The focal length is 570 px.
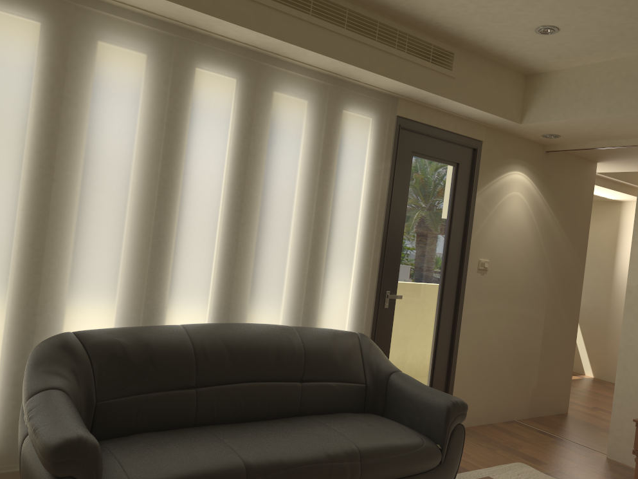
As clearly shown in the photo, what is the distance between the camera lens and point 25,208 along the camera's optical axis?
2868 millimetres

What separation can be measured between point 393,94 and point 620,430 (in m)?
3.20

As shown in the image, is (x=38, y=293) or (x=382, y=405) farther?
(x=382, y=405)

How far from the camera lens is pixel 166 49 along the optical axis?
322cm

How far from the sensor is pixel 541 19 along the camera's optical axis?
11.7 feet

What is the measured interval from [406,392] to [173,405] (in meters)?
1.44

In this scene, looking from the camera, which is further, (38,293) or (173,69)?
(173,69)

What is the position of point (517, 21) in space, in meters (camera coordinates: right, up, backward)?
(1.26, 1.39, -3.63)

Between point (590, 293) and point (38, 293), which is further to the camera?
point (590, 293)

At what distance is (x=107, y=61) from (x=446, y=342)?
3.35m

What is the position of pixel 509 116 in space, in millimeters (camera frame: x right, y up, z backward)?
(1521, 986, -4563)

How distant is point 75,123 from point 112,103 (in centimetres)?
22

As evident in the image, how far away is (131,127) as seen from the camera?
314 centimetres

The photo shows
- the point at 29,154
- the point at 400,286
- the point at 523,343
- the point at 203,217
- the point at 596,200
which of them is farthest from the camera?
the point at 596,200

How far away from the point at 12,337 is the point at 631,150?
5072 millimetres

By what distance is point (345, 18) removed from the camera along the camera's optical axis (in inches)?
140

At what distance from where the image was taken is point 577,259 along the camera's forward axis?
5814 millimetres

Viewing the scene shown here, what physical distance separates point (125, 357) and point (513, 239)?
12.0ft

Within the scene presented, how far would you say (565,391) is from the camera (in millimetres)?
5852

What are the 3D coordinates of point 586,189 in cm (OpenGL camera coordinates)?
(272, 51, -582)

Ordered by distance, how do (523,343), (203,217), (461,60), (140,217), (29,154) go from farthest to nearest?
(523,343), (461,60), (203,217), (140,217), (29,154)

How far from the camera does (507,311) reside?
521cm

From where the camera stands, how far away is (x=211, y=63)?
11.1ft
